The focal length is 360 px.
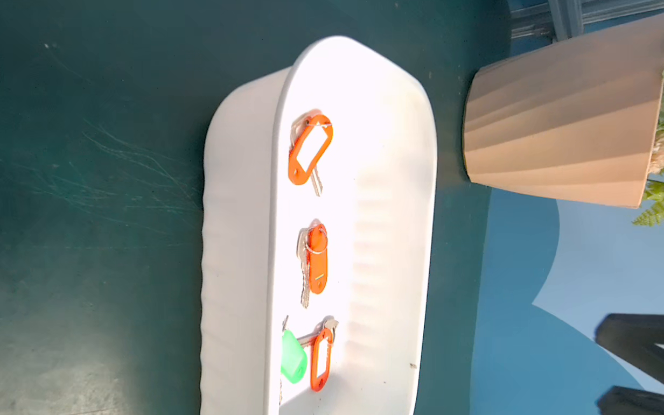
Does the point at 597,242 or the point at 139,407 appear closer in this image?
the point at 139,407

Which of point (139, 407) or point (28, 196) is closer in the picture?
point (28, 196)

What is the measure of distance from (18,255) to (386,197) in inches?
8.19

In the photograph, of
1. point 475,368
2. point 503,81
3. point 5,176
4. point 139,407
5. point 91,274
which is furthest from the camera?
point 475,368

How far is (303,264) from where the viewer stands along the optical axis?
9.57 inches

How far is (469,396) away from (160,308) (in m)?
0.70

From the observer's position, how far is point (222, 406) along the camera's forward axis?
0.518 ft

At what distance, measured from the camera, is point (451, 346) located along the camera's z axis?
22.46 inches

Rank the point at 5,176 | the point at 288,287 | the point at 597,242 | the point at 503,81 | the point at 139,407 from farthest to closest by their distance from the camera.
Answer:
the point at 597,242, the point at 503,81, the point at 288,287, the point at 139,407, the point at 5,176

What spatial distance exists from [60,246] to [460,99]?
46.4 centimetres

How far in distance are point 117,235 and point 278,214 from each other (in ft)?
0.25

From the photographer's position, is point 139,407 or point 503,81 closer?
point 139,407

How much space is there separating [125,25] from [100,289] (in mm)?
104

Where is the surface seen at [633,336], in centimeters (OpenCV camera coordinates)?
(13.8, 5.6, 18.8)

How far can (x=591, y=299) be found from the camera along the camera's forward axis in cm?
62.7

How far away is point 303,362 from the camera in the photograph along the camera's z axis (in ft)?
0.82

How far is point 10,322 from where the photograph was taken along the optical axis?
0.12 meters

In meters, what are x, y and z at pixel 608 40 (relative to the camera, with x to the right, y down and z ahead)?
(0.286, -0.165, 0.427)

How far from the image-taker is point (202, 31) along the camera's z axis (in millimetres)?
169

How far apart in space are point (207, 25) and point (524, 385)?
738mm

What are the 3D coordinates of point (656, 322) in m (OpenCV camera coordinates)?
(0.149, 0.050, 0.190)

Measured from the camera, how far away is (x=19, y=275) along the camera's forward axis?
0.382 ft

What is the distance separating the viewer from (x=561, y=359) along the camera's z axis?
650 millimetres
